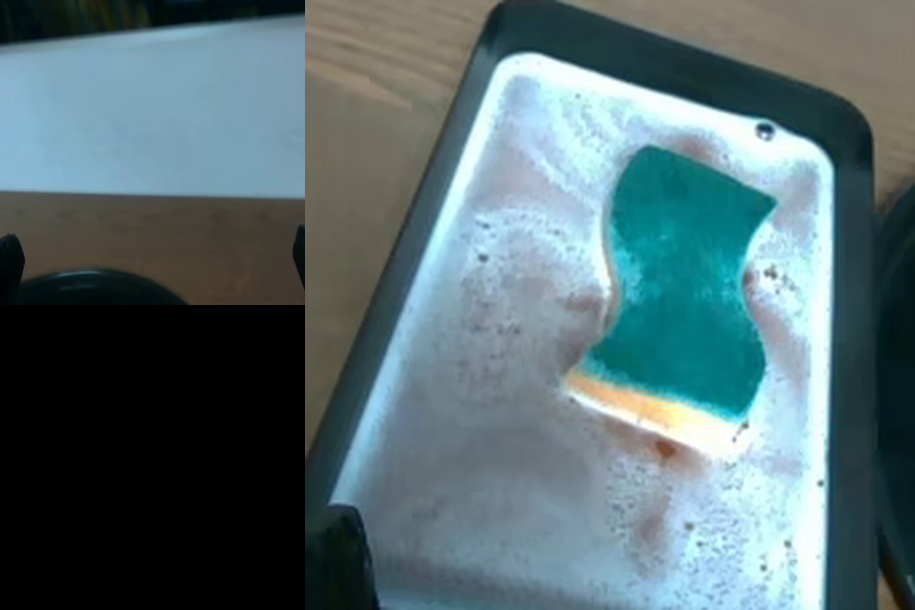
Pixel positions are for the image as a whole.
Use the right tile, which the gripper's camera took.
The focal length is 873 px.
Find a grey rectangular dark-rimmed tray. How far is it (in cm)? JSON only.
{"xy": [432, 464], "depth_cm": 29.7}
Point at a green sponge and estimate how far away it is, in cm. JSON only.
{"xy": [689, 282], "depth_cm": 34.7}
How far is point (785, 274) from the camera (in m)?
0.394
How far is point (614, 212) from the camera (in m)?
0.361
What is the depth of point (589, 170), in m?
0.391
